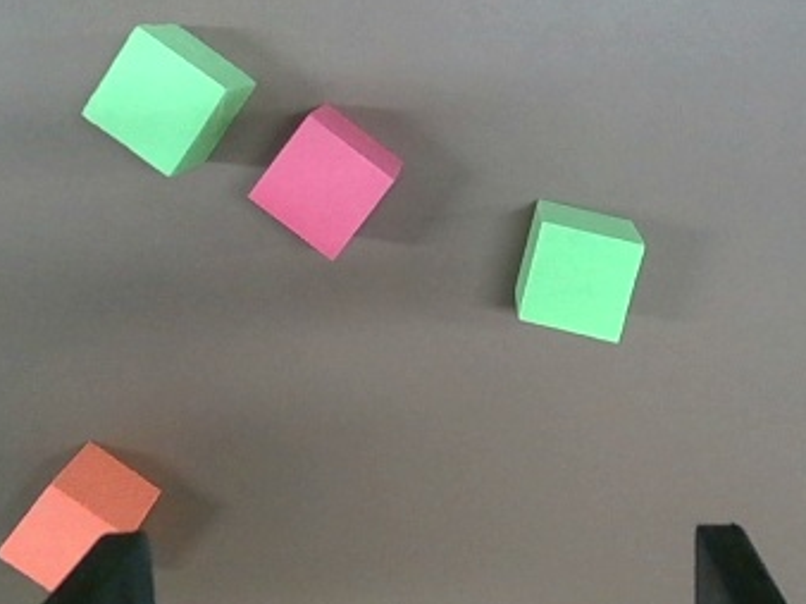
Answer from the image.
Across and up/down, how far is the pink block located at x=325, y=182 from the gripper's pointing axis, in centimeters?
left by 7.5 / up by 3.2
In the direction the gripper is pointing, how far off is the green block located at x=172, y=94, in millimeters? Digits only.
347
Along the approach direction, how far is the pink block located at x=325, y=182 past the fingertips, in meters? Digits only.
0.349
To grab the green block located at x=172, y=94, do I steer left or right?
left
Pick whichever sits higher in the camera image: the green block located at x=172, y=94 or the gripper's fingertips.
the green block located at x=172, y=94
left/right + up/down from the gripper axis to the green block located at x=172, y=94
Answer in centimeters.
left by 15.6 / up by 8.0
